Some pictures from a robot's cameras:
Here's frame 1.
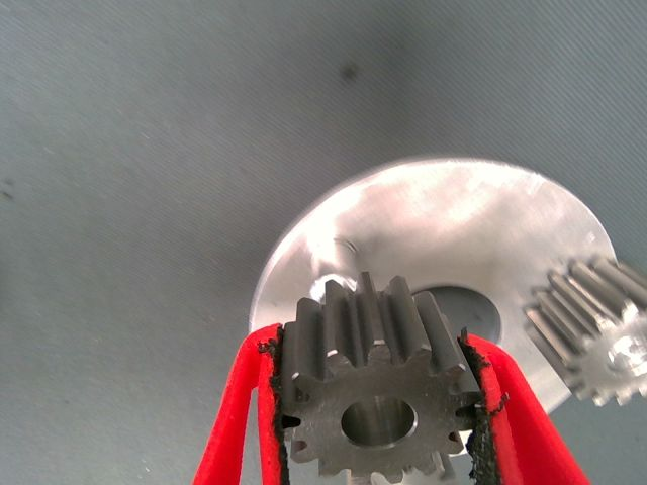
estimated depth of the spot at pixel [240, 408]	0.07 m
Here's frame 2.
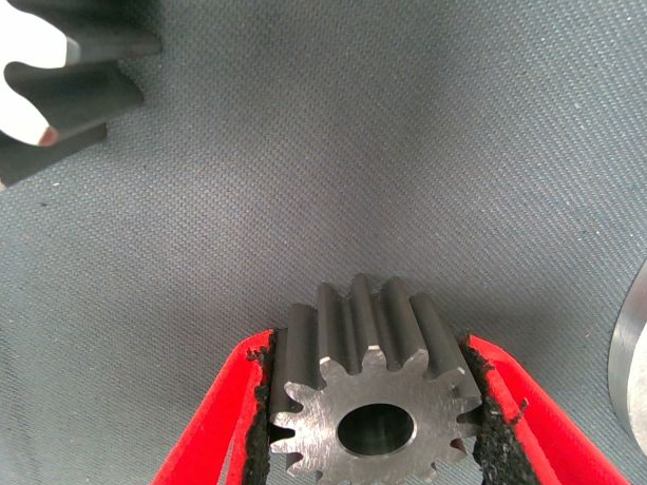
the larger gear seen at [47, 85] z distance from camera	0.06 m
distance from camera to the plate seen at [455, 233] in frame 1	0.13 m
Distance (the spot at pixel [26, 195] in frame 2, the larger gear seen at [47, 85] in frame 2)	0.04 m
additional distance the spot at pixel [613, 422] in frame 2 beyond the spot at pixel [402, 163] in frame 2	0.03 m
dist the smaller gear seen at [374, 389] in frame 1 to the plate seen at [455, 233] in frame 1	0.07 m
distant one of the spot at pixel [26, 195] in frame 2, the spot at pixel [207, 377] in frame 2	the spot at pixel [207, 377] in frame 2
